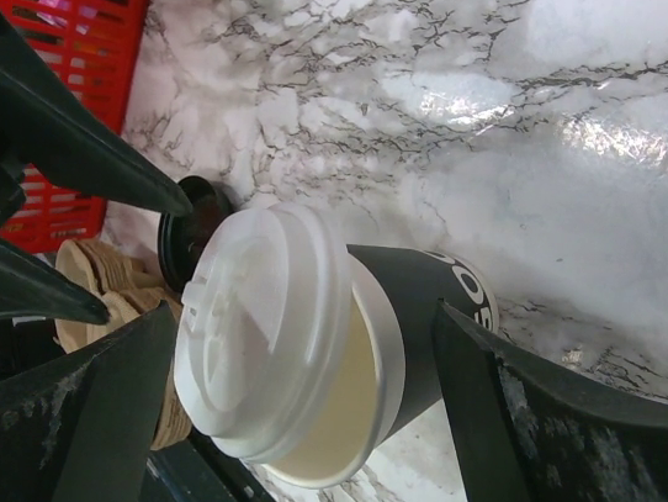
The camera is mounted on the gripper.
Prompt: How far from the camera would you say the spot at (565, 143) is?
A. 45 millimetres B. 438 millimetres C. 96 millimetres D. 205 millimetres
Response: D

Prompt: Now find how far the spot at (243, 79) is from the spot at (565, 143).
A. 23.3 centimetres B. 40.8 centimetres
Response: A

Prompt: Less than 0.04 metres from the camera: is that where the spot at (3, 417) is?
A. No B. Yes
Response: A

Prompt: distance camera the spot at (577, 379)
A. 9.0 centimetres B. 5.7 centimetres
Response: A

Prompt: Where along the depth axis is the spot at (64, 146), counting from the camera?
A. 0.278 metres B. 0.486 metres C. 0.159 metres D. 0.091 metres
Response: C

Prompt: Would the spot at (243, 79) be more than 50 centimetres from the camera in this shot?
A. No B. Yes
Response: A

